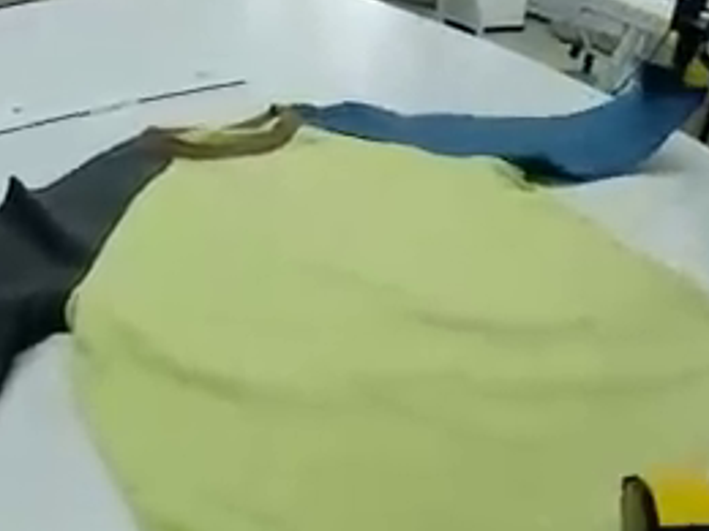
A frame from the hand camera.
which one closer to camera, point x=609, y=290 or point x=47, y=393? point x=47, y=393
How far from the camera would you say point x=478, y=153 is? about 468 millimeters
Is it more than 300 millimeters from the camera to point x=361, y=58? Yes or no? yes
